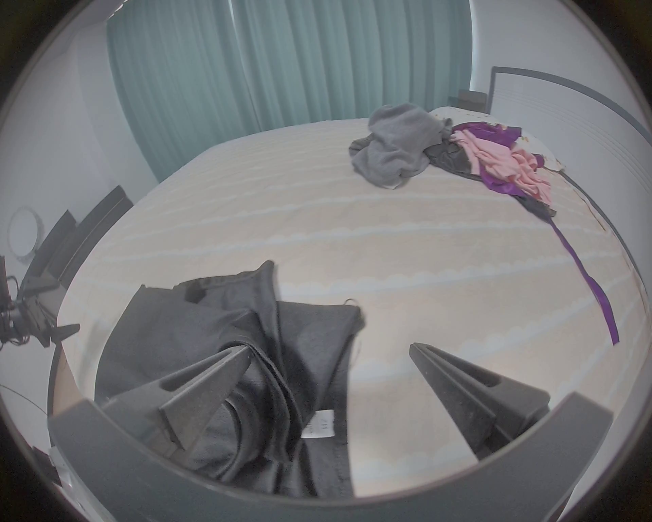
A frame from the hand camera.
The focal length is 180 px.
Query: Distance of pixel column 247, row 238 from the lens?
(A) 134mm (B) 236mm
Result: B
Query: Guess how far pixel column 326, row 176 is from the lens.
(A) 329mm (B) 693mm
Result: A
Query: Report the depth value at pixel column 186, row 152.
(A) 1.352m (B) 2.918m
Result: A
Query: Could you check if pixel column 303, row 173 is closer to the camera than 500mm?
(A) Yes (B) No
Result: A
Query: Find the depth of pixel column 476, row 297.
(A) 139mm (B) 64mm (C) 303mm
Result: A
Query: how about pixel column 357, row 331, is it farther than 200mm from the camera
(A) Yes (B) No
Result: B
